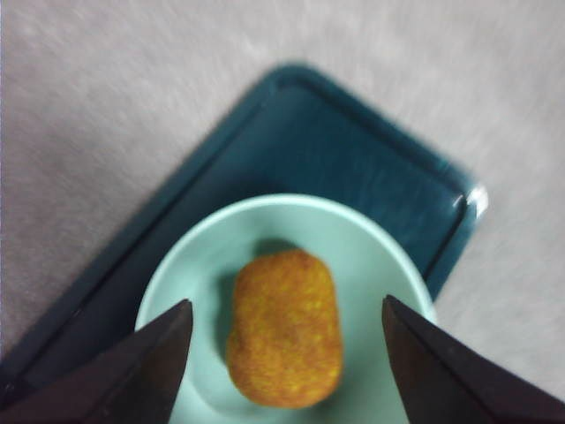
Fingertips to the golden oval fruit at (x=284, y=329): how far?
around 5.6 centimeters
